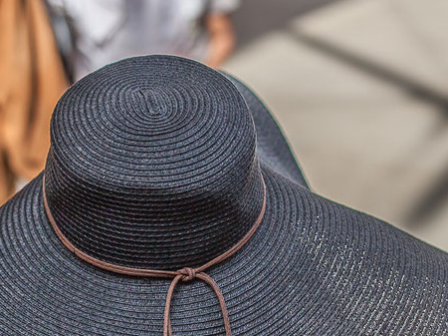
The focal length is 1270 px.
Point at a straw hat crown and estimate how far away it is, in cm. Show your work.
Pixel: (153, 165)
Opposite edges: (52, 143), (261, 186)
Apparent span = √((261 − 52)² + (186 − 143)²) = 213 px
True span ≈ 17.0 cm
Depth = focal length × true span / apparent span = 1270 × 17.0 / 213 = 101.4 cm
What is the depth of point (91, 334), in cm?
102.0
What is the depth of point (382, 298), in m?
1.051
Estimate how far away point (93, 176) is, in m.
0.991
